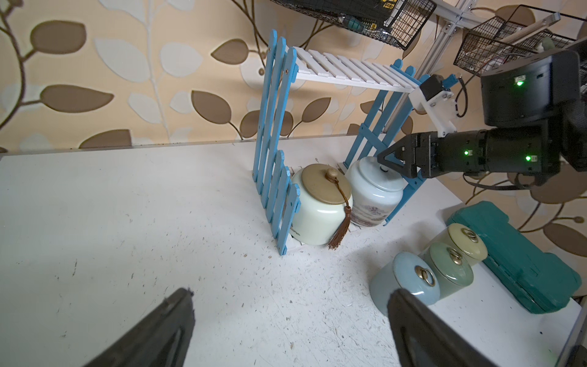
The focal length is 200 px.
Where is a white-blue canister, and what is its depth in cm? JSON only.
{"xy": [406, 273], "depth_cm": 32.8}
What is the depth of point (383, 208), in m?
0.410
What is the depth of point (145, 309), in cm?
28.4
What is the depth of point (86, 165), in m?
0.416
